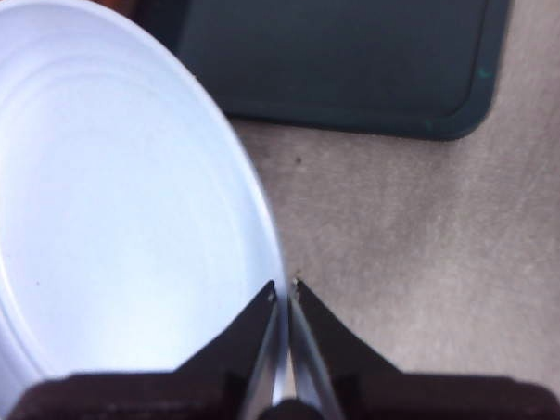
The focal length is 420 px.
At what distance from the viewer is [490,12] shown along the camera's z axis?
24.6 cm

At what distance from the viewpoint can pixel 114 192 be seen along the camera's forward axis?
0.166m

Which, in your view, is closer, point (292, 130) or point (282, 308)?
point (282, 308)

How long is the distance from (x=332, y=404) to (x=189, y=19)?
0.316 m

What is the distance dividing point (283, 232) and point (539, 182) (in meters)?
0.150

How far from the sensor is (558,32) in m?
0.237

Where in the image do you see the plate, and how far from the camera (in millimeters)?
[110,202], 168 millimeters

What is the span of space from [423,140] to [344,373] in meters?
0.203

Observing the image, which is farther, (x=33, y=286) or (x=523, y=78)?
(x=523, y=78)

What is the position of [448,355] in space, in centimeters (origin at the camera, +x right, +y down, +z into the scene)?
(9.3, 8.1, 23.1)

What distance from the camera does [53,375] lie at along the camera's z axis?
19.2cm

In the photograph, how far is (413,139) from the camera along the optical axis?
0.835ft

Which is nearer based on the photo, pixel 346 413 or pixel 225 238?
pixel 346 413

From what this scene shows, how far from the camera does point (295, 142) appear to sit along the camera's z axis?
0.281 metres

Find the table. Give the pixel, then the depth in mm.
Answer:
(426, 249), 243 mm

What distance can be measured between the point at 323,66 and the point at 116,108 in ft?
0.537

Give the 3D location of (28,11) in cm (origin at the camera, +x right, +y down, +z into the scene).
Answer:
(-8.7, -6.9, 14.6)

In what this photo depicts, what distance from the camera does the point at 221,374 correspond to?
0.191 ft

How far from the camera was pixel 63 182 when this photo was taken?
17.3cm
